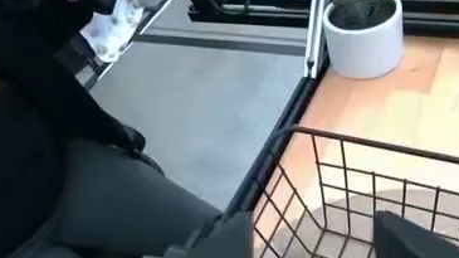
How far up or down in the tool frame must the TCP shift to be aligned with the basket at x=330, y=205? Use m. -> 0.132 down
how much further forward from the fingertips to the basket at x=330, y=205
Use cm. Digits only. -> 27.2
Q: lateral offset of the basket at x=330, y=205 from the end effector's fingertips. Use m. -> 0.036 to the right
